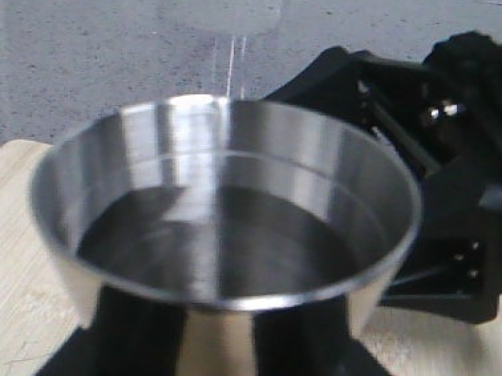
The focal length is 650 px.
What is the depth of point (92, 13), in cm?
55.4
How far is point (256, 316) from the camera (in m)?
0.064
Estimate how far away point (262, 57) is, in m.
0.512
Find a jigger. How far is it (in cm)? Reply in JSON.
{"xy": [229, 238], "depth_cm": 10.7}
